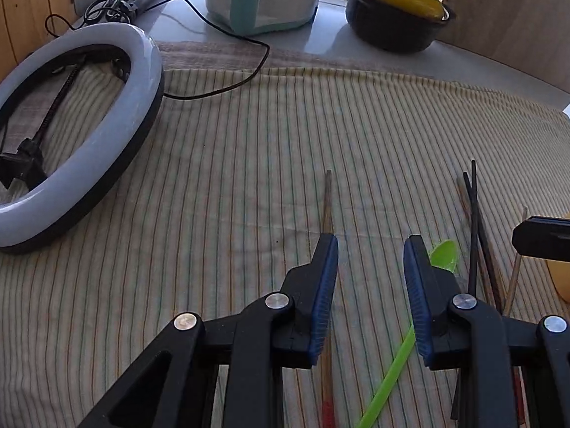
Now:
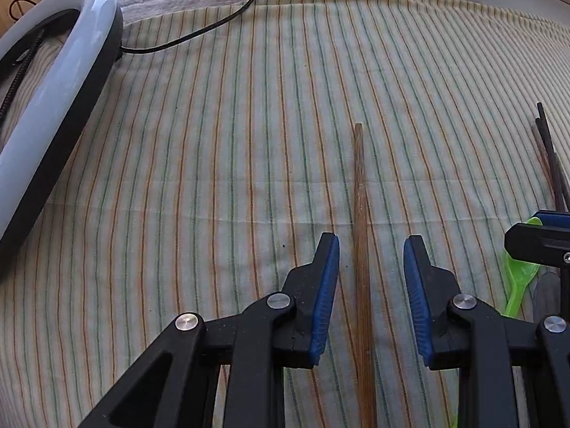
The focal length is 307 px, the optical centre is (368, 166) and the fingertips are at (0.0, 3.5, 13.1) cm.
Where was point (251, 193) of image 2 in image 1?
[256, 208]
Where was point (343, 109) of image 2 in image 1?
[319, 159]
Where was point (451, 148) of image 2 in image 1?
[391, 191]
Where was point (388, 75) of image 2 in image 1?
[352, 136]
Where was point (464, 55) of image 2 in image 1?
[412, 123]
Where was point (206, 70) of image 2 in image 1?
[225, 120]
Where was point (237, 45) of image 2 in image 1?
[247, 103]
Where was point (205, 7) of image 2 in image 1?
[223, 70]
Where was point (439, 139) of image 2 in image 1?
[384, 184]
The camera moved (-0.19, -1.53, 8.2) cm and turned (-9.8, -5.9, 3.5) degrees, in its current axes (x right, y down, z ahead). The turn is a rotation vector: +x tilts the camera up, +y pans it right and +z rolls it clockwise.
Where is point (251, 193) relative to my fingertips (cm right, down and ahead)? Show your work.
Same point in image 1: (256, 208)
Lens distortion: small
With the camera's turn undone = (256, 208) rotated by (9.8, 5.9, -3.5) degrees = (293, 160)
Shift in x = 293 - 251 = 42 px
Pixels from centre = 293 - 368 = -75 px
Depth = (focal length * move right - pixels from centre * move ahead) / shift = (307 * (-0.19) - (-75) * 8.2) / 42 = (-58.33 - (-615)) / 42 = 556.67 / 42 = 13.3 cm
Right of the camera ~ -5.4 cm
Down from the camera ~ 1.2 cm
From the fingertips = (right, down, depth) - fingertips = (-5.4, 1.2, 13.3) - (0.0, 3.5, 13.1) = (-5.4, -2.3, 0.2) cm
If I closed now, would that point be between the fingertips? no
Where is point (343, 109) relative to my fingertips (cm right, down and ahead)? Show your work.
Same point in image 1: (319, 159)
Lens distortion: small
With the camera's turn undone = (319, 159) rotated by (9.8, 5.9, -3.5) degrees = (349, 108)
Shift in x = 349 - 343 = 6 px, too small to triangulate
Depth ~ 17.6 cm
Right of the camera = (x - centre x) * depth / focal length = (343 - 368) * 17.6 / 307 = -1.4 cm
Down from the camera = (y - centre y) * depth / focal length = (109 - 166) * 17.6 / 307 = -3.3 cm
From the fingertips = (right, down, depth) - fingertips = (-1.4, -3.3, 17.6) - (0.0, 3.5, 13.1) = (-1.4, -6.8, 4.5) cm
If I closed now, would that point be between the fingertips? no
